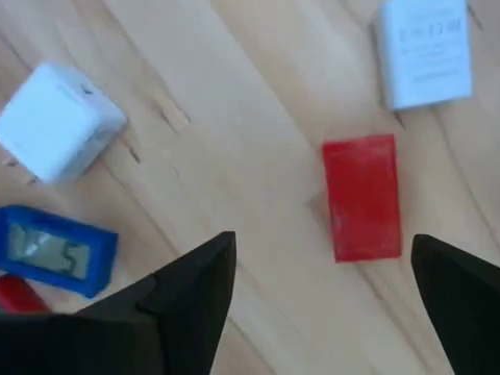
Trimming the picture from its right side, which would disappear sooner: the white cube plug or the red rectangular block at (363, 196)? the red rectangular block
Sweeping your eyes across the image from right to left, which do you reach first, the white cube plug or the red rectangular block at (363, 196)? the red rectangular block
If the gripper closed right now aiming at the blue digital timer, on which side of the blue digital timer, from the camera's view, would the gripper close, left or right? right
